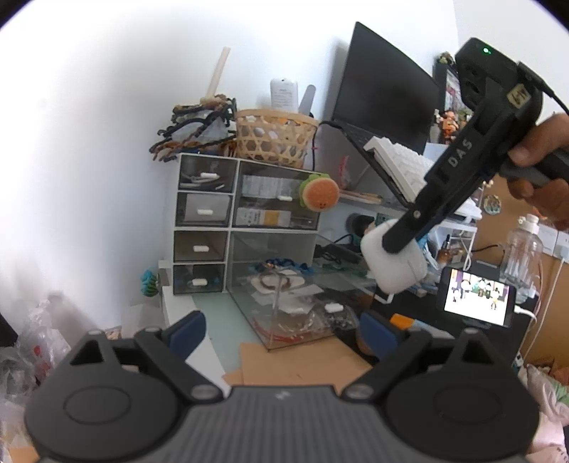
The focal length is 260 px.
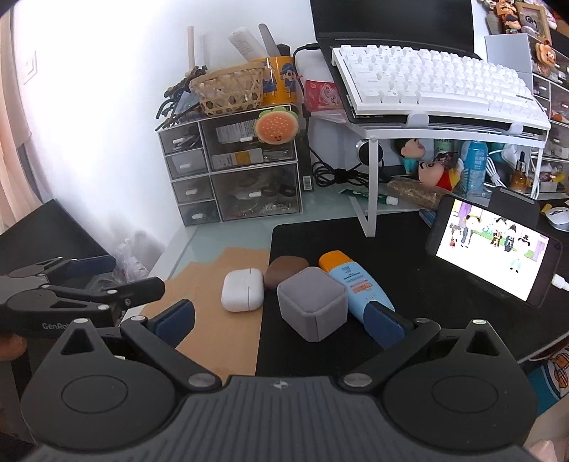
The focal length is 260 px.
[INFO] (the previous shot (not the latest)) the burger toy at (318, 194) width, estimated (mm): 56
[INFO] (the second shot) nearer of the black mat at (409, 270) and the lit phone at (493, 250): lit phone
